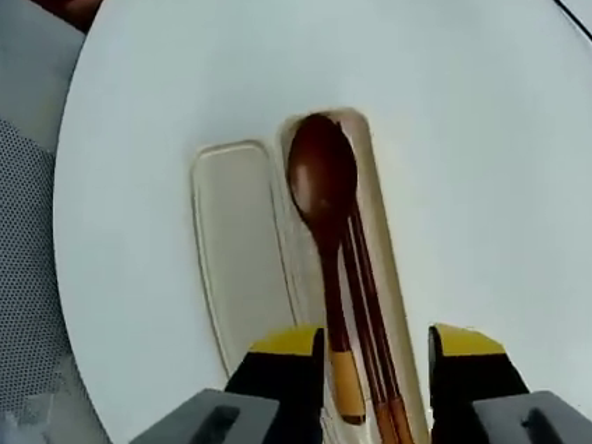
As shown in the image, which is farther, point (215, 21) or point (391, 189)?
point (215, 21)

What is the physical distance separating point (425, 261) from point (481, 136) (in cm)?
10.1

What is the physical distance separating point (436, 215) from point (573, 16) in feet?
1.144

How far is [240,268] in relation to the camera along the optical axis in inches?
6.80

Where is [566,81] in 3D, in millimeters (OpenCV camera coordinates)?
(258, -139, 174)

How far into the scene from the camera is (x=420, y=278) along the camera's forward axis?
0.167 meters

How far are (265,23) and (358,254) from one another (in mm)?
185

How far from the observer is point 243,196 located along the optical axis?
0.177 metres

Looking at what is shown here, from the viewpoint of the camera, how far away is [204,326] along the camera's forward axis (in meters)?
0.172

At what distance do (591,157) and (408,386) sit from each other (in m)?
0.259

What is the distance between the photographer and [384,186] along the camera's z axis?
0.174 m

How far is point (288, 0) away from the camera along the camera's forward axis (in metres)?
0.195

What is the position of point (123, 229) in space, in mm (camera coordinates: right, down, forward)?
(-122, 8, 182)

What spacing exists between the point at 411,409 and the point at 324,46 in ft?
0.828

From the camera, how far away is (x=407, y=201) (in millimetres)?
172

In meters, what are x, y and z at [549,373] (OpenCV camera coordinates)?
(0.191, 0.133, 0.150)

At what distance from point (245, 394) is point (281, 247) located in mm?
105

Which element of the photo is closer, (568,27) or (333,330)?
(333,330)

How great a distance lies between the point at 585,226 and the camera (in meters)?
0.160

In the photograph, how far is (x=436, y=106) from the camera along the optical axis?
0.178m
